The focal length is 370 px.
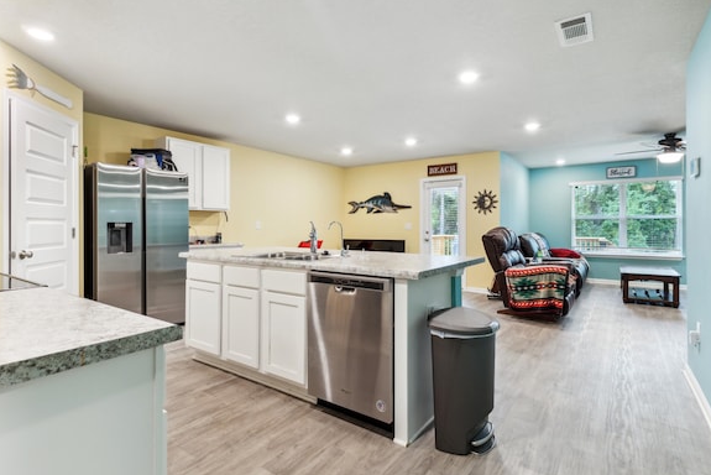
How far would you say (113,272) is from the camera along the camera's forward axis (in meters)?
3.87

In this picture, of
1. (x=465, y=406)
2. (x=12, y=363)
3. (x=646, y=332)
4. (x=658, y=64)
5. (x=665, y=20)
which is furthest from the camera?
(x=646, y=332)

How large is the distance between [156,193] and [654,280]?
6.47 m

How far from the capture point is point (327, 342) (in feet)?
7.47

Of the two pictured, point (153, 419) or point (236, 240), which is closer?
point (153, 419)

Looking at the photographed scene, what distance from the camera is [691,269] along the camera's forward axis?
2672 mm

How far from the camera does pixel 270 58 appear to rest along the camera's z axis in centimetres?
292

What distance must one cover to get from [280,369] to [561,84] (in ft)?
11.2

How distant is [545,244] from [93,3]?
7285mm

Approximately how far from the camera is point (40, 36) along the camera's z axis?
2619mm

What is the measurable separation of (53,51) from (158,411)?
3250mm

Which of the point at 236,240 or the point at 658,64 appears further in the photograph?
the point at 236,240

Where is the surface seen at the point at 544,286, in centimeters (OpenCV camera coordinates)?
(219, 57, 426)

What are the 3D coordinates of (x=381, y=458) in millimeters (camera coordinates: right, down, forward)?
(131, 1105, 1864)

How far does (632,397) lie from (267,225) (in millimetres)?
5260

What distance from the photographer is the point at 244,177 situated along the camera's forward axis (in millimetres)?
5924

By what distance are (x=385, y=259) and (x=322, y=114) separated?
2411mm

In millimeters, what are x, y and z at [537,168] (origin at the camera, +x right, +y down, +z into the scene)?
(3962, -1495, 8008)

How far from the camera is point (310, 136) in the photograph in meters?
5.36

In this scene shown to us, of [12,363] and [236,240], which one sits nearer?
[12,363]

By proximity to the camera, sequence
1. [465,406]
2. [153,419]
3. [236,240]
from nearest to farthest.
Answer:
[153,419], [465,406], [236,240]

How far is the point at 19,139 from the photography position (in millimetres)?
2851

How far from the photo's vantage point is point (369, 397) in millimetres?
2104
